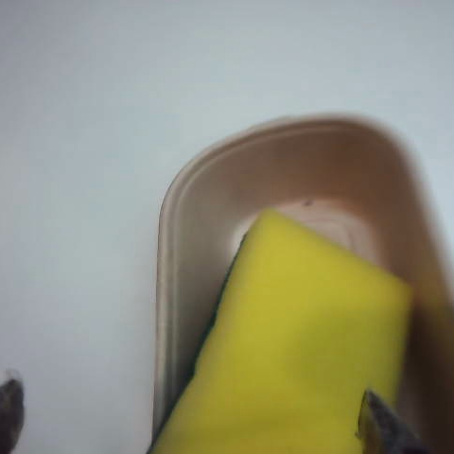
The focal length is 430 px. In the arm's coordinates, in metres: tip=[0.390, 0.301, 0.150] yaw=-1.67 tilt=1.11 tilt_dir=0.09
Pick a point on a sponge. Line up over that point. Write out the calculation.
Sponge: at (301, 340)
Spot straight below the gripper: (261, 420)
Gap right in the image ≈ 0.012 m
Gap up in the image ≈ 0.026 m
Image right, in the arm's axes = (cos(yaw), sin(yaw)) = (cos(-1.67), sin(-1.67)) = (-0.099, -0.995)
Image up, in the arm's axes = (-sin(yaw), cos(yaw)) = (0.995, -0.099)
Move = gap right × image right + gap up × image up = 0.012 × (-0.099, -0.995) + 0.026 × (0.995, -0.099) = (0.025, -0.015) m
Goal = tip + move = (0.390, 0.301) + (0.025, -0.015) = (0.415, 0.286) m
Length of the move = √(0.025² + (-0.015)²) = 0.029 m
Lined up before moving (within 0.02 m)? 0.029 ≥ 0.02, so no
